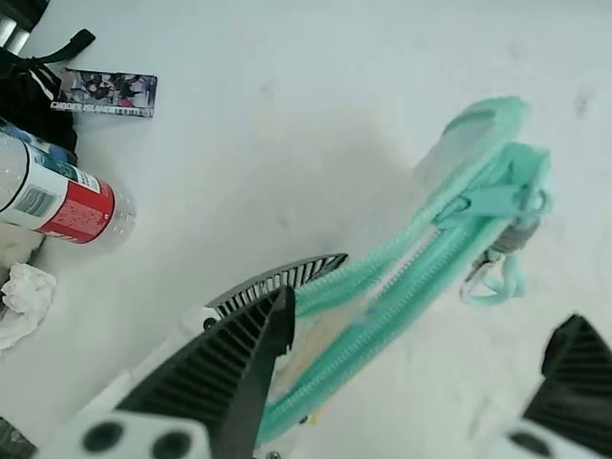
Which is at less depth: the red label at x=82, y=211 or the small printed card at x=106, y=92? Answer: red label
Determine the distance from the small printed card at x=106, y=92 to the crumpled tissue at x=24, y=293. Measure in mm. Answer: 213
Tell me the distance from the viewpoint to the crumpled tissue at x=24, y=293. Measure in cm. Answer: 40.8
